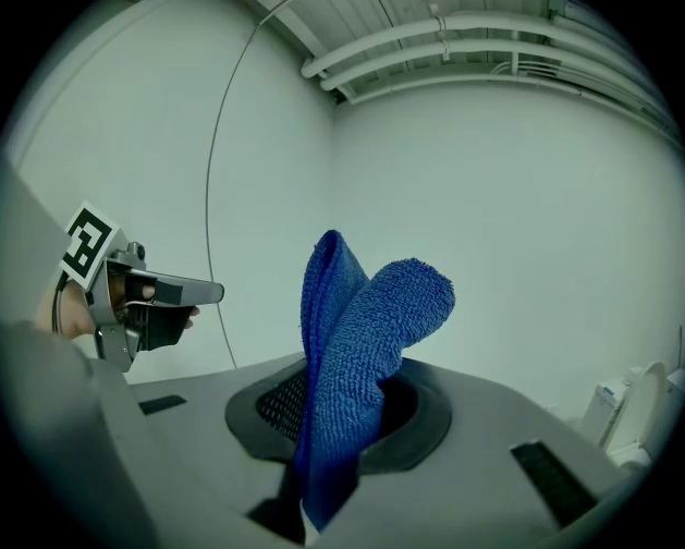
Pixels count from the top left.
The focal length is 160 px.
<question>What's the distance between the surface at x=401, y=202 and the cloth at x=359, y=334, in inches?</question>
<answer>roughly 40.9 in</answer>
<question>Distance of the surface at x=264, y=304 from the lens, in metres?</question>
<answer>roughly 0.701 m</answer>
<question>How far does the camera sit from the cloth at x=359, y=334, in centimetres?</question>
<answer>roughly 6.9 cm</answer>
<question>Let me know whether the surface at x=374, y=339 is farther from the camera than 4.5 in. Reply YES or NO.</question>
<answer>NO</answer>
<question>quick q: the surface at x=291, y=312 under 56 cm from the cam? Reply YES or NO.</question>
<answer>NO</answer>
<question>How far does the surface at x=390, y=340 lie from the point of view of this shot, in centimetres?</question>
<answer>roughly 6.7 cm</answer>
